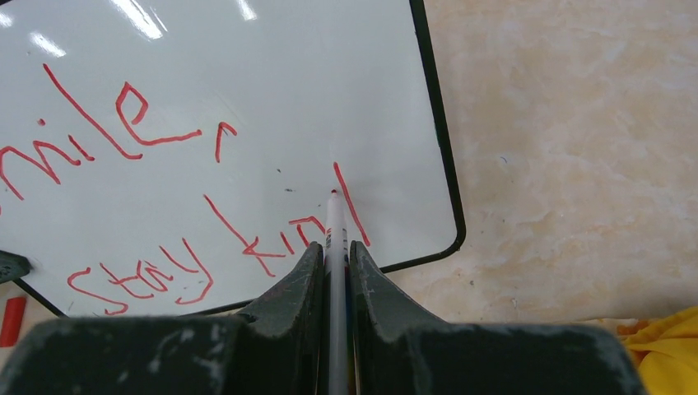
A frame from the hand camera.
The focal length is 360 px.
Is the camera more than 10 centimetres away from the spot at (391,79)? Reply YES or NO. YES
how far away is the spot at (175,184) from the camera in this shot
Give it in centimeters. about 20.0 centimetres
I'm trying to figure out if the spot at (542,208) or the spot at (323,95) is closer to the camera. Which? the spot at (323,95)
